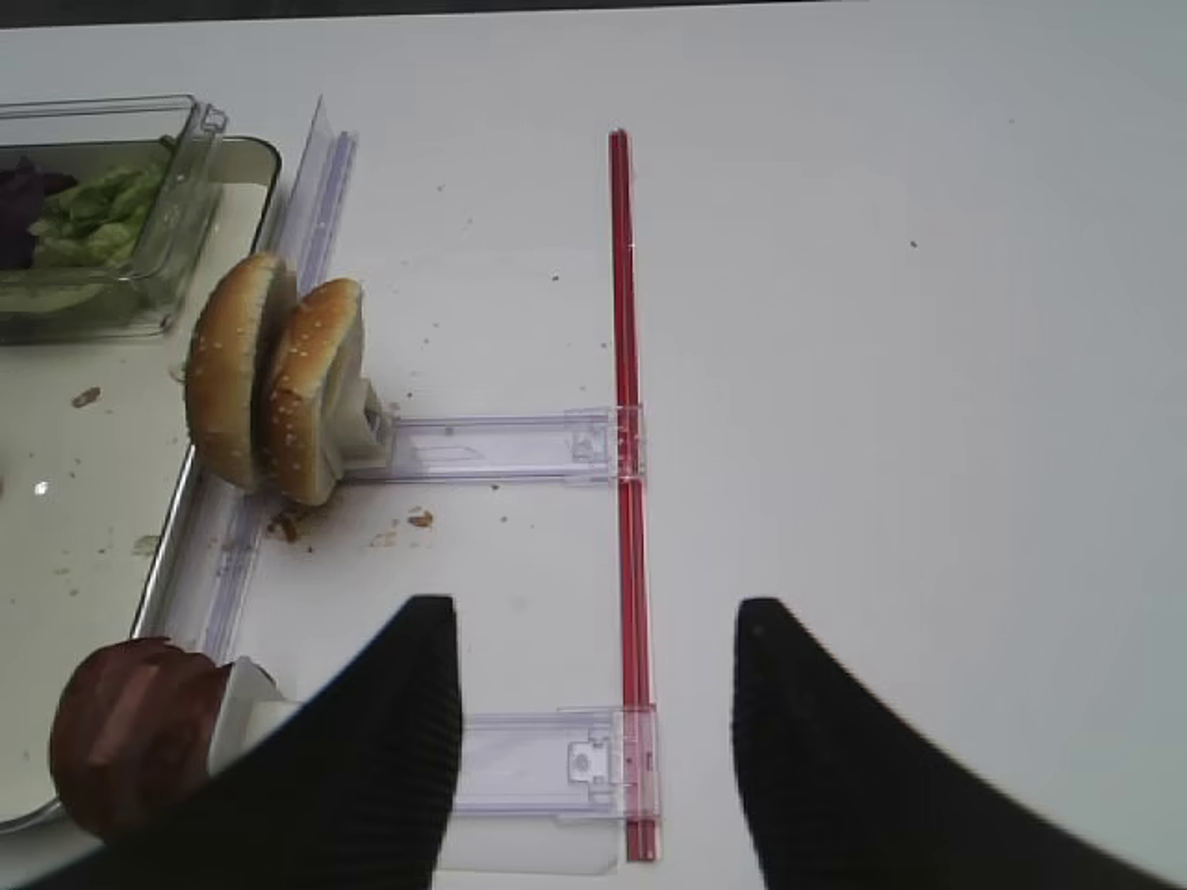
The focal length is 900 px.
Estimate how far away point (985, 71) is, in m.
0.54
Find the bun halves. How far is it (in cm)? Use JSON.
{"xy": [277, 384], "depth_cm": 31.4}
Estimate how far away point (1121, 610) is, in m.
0.34
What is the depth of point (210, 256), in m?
0.46
